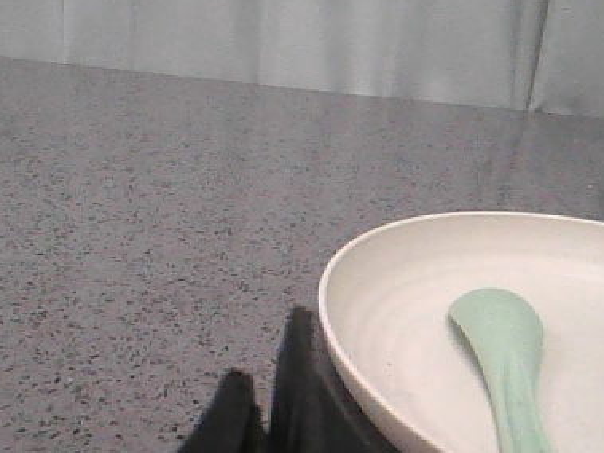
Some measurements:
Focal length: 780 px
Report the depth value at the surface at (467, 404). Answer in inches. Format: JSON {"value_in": 10.9}
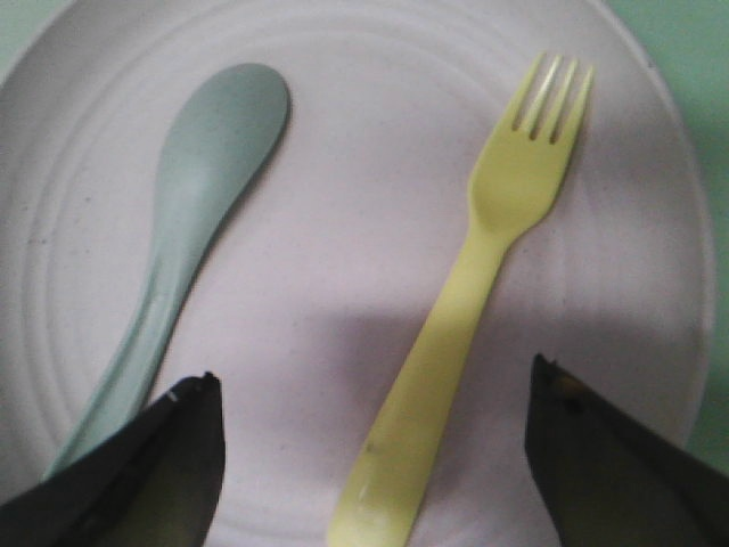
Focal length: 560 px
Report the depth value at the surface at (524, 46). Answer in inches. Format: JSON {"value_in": 6.5}
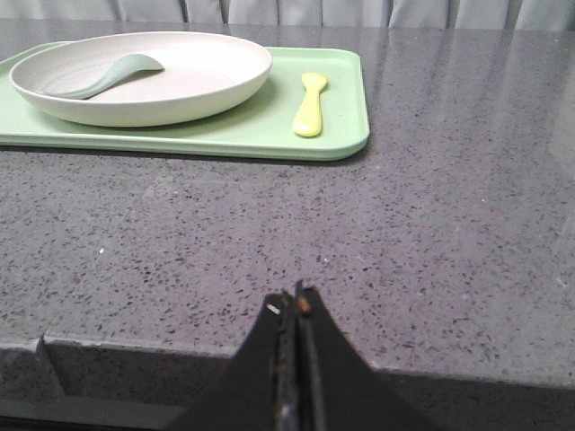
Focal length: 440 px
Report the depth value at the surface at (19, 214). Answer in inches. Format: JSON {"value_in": 10.0}
